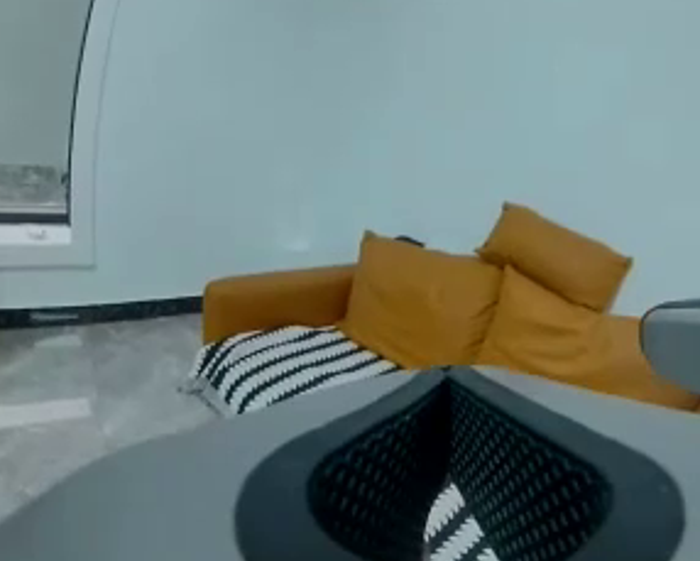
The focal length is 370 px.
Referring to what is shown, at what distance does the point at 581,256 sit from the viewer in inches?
26.78

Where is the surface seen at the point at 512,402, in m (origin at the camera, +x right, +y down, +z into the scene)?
(0.038, 0.031, 0.084)

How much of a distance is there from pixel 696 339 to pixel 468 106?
0.984m

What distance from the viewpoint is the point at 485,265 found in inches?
32.79

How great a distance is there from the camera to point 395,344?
3.173 ft

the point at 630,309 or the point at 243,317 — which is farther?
the point at 243,317

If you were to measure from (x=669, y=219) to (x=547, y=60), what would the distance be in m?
0.504

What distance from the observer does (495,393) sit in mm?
90

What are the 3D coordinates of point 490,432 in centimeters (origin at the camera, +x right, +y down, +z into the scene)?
(3.3, 3.8, 8.6)

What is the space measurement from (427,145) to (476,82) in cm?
23.7

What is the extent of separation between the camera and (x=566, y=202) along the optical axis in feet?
2.397

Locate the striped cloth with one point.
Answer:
(280, 363)

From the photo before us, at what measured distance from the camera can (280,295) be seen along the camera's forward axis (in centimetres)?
106.6

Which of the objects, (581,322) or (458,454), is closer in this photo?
(458,454)

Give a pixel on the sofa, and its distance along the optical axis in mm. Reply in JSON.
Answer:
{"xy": [480, 309], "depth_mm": 814}

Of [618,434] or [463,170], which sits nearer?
[618,434]

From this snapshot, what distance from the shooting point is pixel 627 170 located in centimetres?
62.1

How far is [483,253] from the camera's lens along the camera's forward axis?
33.13 inches

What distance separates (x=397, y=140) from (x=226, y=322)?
0.734 metres
